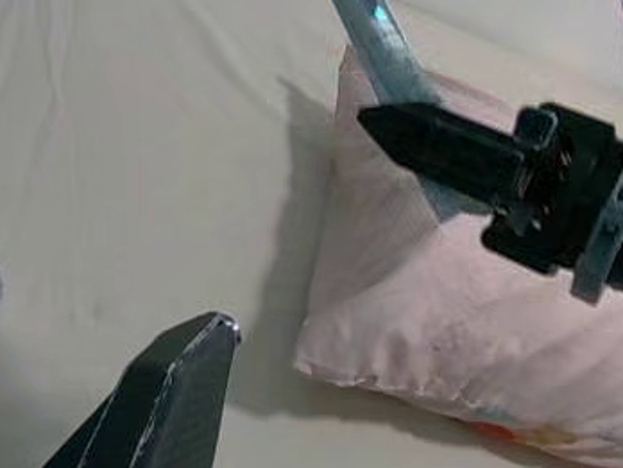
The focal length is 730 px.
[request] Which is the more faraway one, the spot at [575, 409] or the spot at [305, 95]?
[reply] The spot at [305, 95].
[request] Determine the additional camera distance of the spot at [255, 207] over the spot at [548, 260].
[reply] About 0.408 m.
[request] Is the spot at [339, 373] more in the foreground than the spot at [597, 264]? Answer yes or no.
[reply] No.
